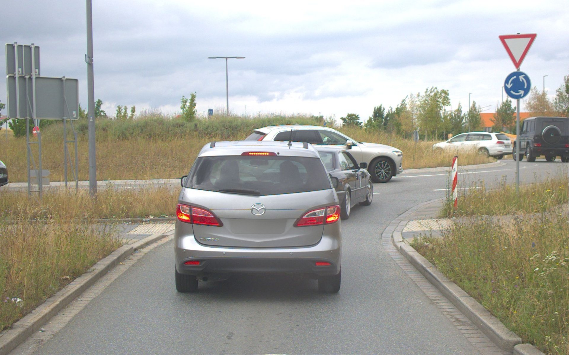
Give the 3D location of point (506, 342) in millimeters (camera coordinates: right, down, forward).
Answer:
(1745, 1306, 7911)

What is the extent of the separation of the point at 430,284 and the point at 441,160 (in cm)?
2489

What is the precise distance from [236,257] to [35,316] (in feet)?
6.62

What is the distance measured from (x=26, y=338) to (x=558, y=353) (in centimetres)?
402

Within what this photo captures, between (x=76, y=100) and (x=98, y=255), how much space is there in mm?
10358

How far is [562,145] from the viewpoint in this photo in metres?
43.0

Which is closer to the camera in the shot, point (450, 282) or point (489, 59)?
point (450, 282)

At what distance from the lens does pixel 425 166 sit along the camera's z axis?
34.3m

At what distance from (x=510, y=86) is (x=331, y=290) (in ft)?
40.9

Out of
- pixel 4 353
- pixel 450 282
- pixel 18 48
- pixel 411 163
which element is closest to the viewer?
pixel 4 353

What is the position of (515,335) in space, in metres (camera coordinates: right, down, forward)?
(1.81, 1.25, 7.89)

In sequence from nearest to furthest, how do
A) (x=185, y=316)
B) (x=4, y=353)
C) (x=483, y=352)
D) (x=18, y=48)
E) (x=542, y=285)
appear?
(x=4, y=353) < (x=483, y=352) < (x=542, y=285) < (x=185, y=316) < (x=18, y=48)

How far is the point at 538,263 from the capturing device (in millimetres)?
10266

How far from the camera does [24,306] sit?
27.7 feet

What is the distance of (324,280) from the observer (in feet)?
32.9

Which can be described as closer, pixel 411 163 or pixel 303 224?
pixel 303 224

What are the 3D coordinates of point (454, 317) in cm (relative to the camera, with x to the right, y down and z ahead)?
(159, 133, 941)

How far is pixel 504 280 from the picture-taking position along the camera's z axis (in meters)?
9.46

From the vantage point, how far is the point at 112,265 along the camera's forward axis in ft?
39.9

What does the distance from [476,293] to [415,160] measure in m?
25.0

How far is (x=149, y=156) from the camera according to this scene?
114 feet

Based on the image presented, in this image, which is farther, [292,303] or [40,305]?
[292,303]

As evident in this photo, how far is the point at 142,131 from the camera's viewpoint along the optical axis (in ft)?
127
